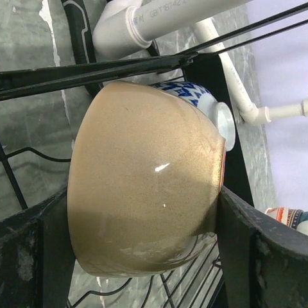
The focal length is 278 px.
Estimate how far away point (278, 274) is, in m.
0.065
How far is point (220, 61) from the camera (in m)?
0.310
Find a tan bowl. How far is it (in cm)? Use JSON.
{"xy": [143, 183], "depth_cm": 11.5}
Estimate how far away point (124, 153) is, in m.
0.115
